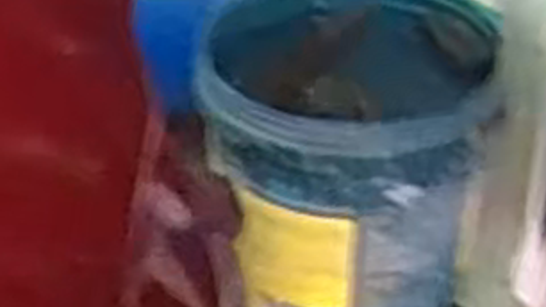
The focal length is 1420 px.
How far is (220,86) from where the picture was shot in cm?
145.9

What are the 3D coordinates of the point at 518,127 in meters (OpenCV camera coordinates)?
(0.281, -0.030, 1.632)

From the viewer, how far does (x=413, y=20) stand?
1566mm

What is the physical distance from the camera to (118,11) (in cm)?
101.3

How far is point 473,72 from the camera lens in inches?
59.00

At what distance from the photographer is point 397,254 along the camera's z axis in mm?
1446

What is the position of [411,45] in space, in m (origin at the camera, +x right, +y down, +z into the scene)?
(0.151, -0.118, 1.549)

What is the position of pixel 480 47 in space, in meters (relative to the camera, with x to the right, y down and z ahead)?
(0.220, -0.112, 1.506)

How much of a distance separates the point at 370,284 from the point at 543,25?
375 mm

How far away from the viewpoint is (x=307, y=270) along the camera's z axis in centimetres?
149.2

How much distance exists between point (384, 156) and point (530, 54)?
32.9 centimetres

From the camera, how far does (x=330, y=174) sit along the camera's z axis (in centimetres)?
136.1

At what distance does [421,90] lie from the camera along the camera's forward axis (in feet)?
4.965

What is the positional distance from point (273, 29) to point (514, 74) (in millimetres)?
283

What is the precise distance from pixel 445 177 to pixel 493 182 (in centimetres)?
24.6

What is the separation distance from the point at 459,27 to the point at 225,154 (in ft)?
1.008

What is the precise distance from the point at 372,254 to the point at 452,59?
23.0 centimetres

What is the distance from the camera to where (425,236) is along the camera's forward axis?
1.457m
